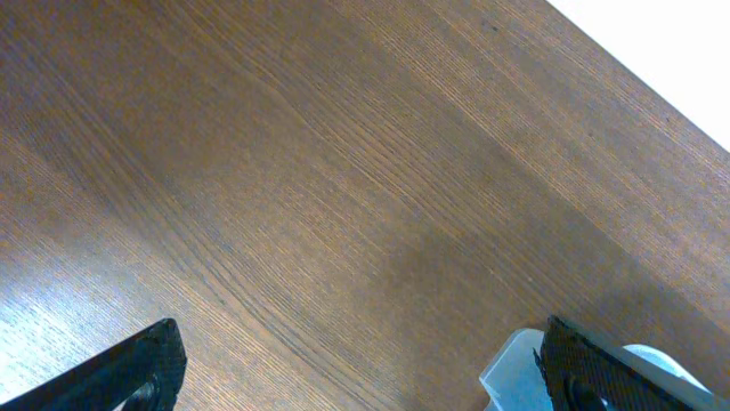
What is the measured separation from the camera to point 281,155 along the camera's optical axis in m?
0.341

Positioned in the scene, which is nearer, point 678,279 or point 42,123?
point 42,123

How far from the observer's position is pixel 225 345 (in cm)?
32.4

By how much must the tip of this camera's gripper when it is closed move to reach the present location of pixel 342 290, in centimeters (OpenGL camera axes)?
(-2.0, -4.2, -23.9)

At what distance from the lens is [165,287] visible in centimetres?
32.4

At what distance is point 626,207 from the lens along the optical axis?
14.16 inches

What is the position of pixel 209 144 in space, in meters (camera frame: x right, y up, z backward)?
(-0.143, 0.057, -0.337)

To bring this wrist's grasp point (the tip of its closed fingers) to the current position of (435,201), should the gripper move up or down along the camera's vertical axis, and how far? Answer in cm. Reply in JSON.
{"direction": "up", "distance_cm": 3.8}

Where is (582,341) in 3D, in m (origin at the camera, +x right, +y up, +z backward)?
(0.046, -0.029, -0.079)

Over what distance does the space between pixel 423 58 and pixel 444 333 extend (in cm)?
26.0

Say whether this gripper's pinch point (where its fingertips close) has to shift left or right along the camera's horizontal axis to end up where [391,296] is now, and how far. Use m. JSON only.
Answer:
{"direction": "right", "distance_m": 0.024}

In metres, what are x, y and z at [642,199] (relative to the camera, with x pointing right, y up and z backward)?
(0.272, 0.007, -0.362)

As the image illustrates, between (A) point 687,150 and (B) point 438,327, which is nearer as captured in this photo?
(B) point 438,327

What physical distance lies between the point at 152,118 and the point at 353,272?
230 millimetres

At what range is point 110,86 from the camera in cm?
33.5

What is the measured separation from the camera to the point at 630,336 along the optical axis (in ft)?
1.147

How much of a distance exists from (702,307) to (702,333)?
25 mm

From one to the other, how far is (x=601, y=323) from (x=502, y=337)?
9.8 cm

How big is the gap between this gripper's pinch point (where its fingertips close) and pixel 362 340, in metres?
0.252

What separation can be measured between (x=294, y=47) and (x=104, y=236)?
0.243 m

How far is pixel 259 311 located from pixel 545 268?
26.8 centimetres

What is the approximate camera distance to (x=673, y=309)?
0.355 metres

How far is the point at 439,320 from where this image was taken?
33.9cm

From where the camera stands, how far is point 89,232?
32.3 cm
